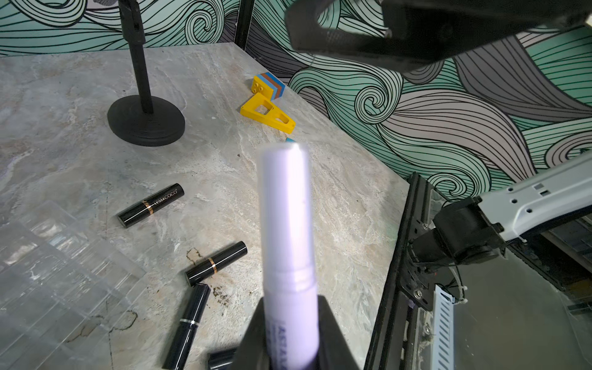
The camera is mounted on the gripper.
The camera is separated from pixel (269,333) by 0.06 m.
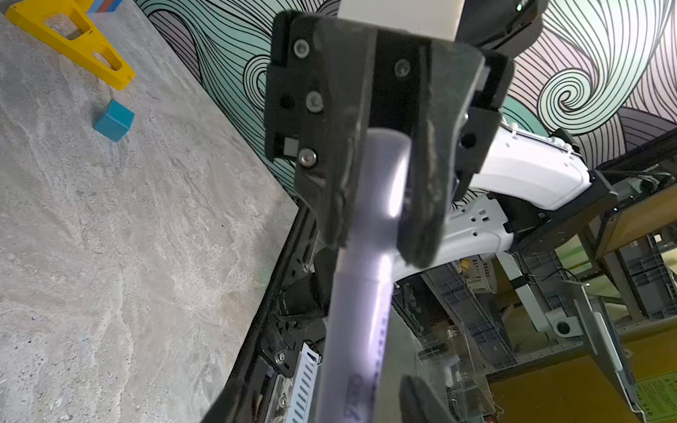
The camera is separated from pixel (262,11) by 0.62 m.
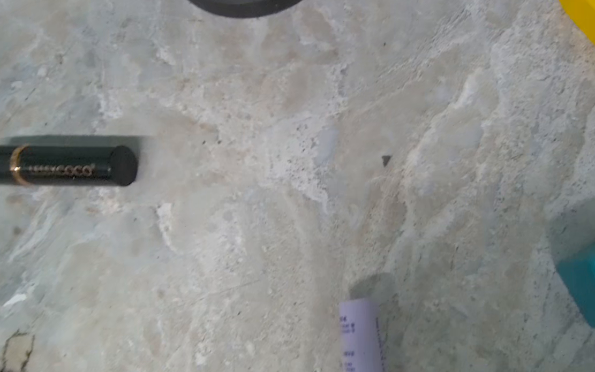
The camera is separated from pixel (264,45) by 0.19 m.
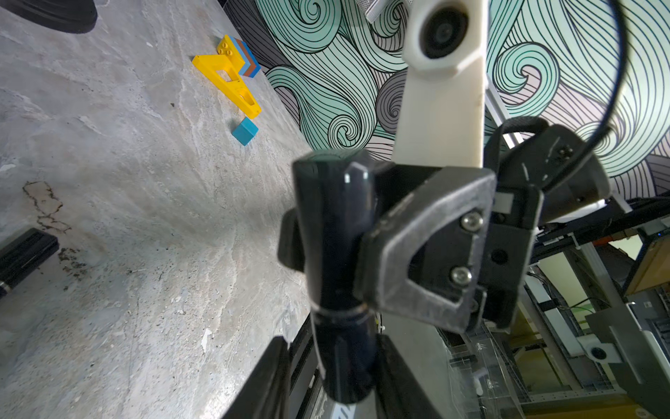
The camera is separated from pixel (590,22) by 0.45 m.
